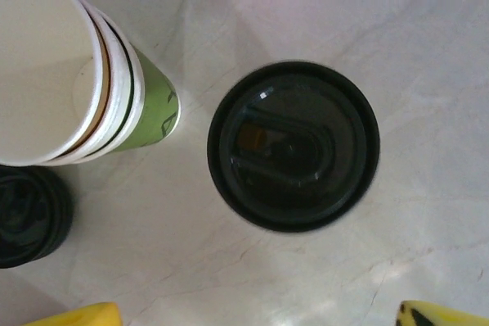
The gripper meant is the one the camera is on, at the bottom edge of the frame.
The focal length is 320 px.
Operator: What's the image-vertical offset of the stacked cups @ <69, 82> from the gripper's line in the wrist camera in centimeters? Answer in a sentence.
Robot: Nudge it 4.6 cm up.
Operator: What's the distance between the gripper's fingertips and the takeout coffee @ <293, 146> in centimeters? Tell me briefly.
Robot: About 8.8 cm from the takeout coffee @ <293, 146>.
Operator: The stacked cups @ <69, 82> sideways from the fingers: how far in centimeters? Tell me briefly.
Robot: Around 13.1 cm left.
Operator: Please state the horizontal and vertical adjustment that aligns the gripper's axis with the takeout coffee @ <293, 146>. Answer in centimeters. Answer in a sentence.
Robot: It's 1.8 cm right and 2.6 cm up in the gripper's frame.
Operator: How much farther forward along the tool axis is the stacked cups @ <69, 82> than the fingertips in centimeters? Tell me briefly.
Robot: Looks like 16.8 cm.
